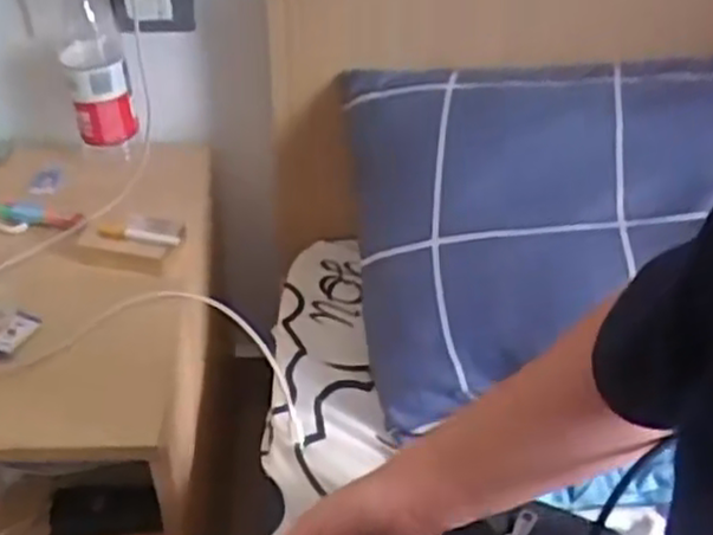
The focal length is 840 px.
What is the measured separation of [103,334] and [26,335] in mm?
65

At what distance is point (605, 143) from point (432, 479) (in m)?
0.390

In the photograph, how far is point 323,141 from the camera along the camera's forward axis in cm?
84.0

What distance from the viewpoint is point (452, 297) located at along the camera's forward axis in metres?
0.693

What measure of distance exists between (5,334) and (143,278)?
135mm

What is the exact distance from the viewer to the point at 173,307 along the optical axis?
0.742 metres

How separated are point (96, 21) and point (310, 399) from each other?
42.9cm

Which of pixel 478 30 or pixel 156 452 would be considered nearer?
pixel 156 452

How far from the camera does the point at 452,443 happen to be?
0.508 m

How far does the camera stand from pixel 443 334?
717 mm

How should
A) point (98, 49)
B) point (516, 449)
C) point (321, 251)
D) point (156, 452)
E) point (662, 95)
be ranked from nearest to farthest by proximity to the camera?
point (516, 449), point (156, 452), point (662, 95), point (98, 49), point (321, 251)

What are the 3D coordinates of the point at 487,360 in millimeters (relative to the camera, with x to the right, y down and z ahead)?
(107, 76, 695)

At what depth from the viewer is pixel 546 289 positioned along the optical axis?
0.706m

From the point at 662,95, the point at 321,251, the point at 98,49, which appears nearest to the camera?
the point at 662,95

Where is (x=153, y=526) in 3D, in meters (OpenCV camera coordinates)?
(-0.188, 0.239, 0.771)

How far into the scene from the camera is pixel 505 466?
0.503 m

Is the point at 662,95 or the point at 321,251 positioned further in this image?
the point at 321,251

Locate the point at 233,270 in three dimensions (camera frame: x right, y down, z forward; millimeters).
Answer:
(-136, 3, 923)

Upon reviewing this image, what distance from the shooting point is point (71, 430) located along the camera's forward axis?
2.132ft

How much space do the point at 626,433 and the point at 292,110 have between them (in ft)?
2.300

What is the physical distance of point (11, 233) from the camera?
2.708 feet

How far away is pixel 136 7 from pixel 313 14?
0.562 ft

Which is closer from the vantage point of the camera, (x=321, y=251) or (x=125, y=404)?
(x=125, y=404)
